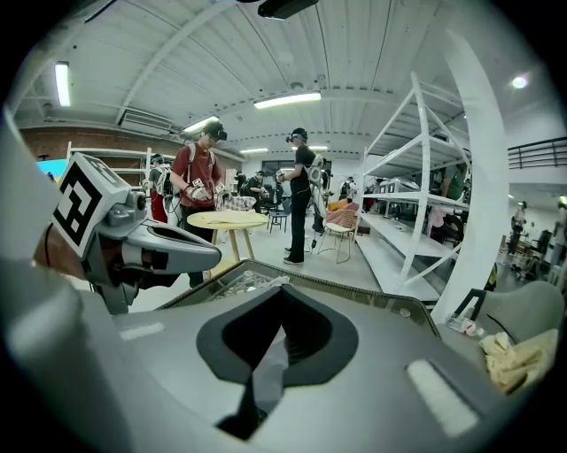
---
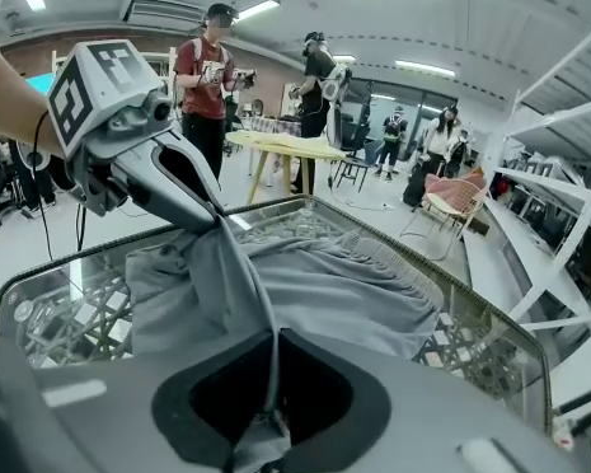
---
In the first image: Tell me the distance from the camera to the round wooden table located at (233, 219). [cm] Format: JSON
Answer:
{"estimate_cm": 87}
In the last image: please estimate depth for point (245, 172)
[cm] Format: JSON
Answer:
{"estimate_cm": 280}
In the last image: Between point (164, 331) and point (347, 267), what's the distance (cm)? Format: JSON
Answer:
{"estimate_cm": 21}
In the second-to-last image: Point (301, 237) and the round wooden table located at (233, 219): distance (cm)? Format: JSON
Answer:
{"estimate_cm": 103}
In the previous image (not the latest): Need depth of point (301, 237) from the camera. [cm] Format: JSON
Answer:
{"estimate_cm": 170}
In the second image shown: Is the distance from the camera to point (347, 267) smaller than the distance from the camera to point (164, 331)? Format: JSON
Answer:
{"estimate": false}
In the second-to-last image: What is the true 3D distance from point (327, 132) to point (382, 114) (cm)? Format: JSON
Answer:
{"estimate_cm": 173}
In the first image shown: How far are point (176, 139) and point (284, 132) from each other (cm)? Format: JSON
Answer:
{"estimate_cm": 344}
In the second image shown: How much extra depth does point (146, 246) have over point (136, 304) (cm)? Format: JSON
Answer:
{"estimate_cm": 9}
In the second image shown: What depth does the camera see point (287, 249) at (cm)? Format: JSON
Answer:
{"estimate_cm": 26}
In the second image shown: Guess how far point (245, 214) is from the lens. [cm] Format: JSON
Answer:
{"estimate_cm": 36}
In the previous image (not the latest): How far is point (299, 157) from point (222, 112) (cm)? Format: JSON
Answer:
{"estimate_cm": 264}
